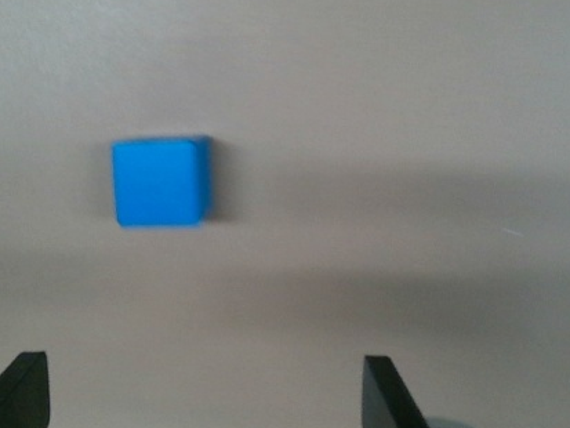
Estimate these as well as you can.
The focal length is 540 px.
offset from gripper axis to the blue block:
left by 3.5 cm / up by 4.4 cm
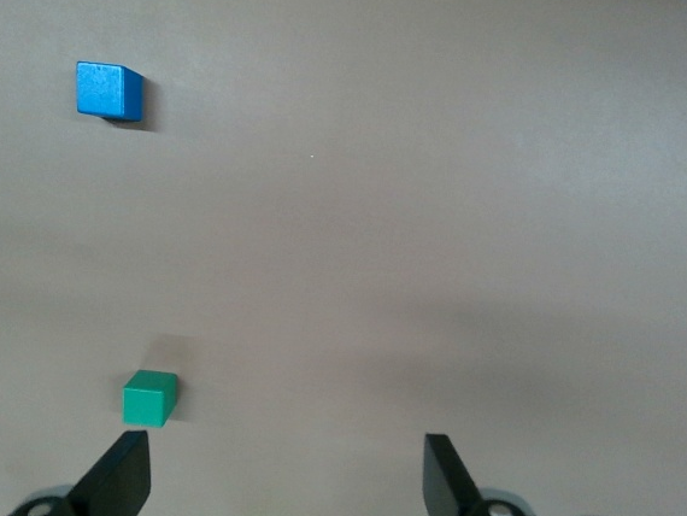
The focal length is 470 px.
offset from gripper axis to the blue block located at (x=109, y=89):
left by 20.0 cm / up by 21.0 cm
